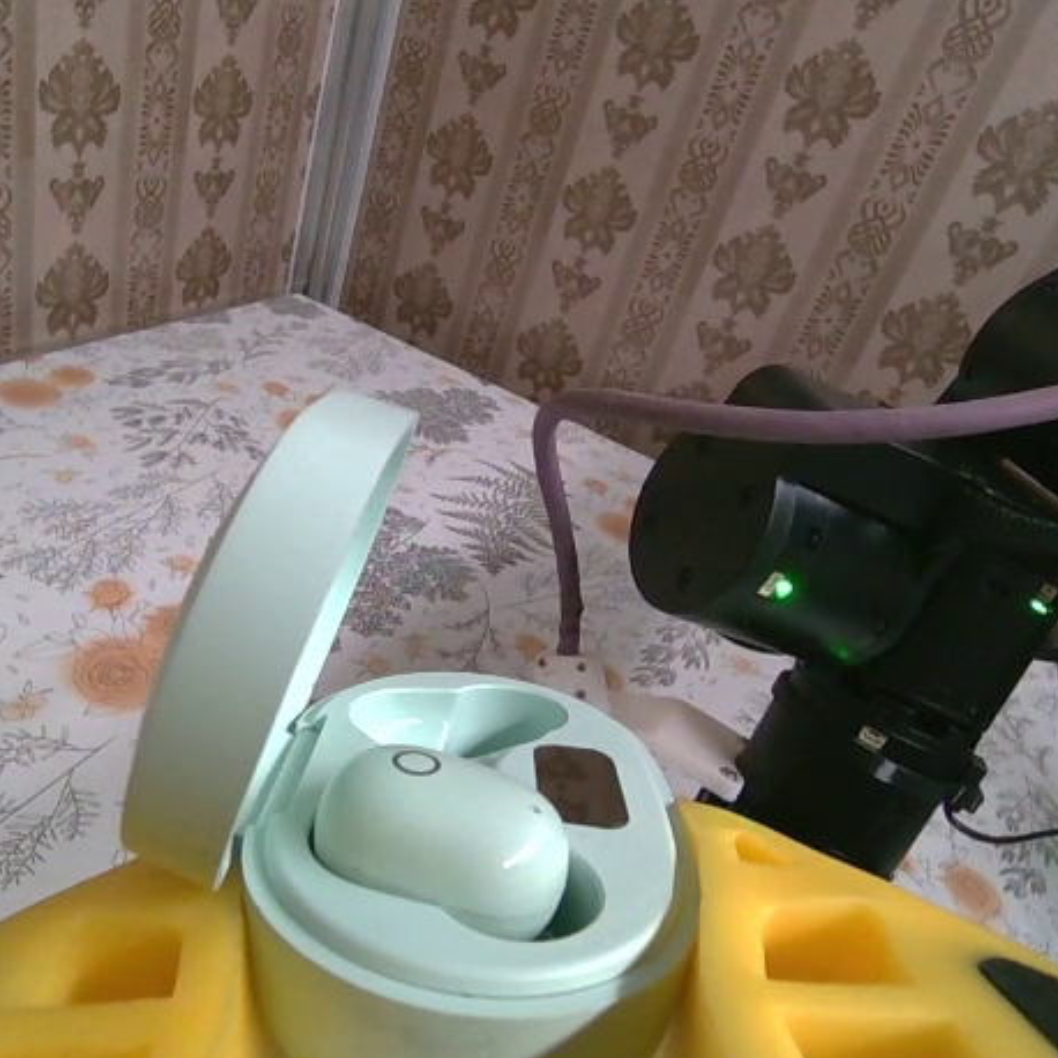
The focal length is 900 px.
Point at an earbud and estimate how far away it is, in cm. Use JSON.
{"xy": [437, 842], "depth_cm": 6.9}
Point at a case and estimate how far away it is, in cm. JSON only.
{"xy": [477, 964], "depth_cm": 6.2}
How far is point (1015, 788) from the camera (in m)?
0.50
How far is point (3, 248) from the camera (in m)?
0.61
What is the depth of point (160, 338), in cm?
69.9
